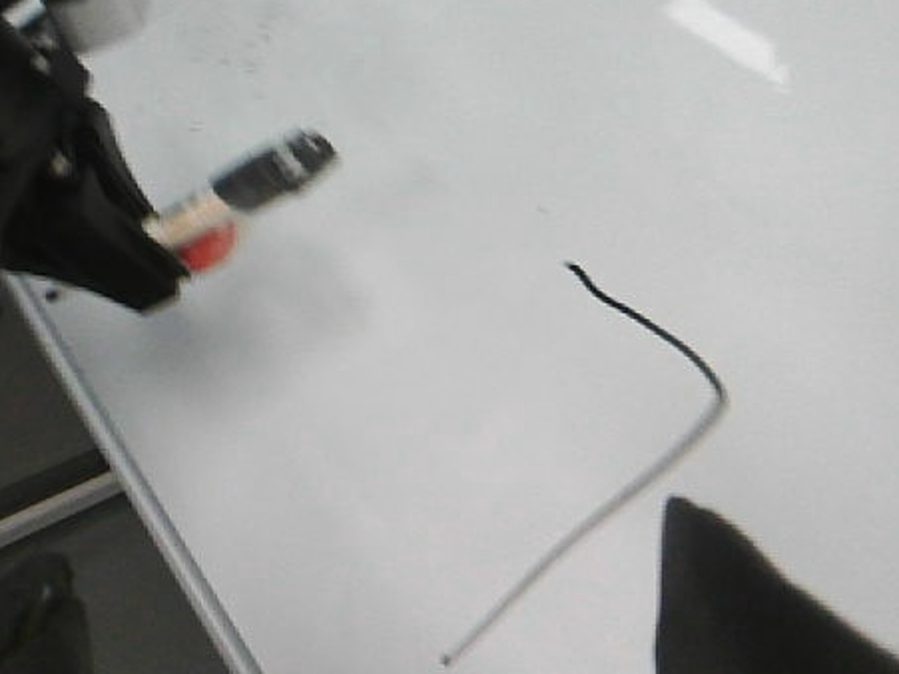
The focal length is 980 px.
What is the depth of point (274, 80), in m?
0.516
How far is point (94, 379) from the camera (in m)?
0.591
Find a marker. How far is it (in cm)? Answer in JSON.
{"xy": [198, 230], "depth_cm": 38.5}
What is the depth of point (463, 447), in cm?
41.4
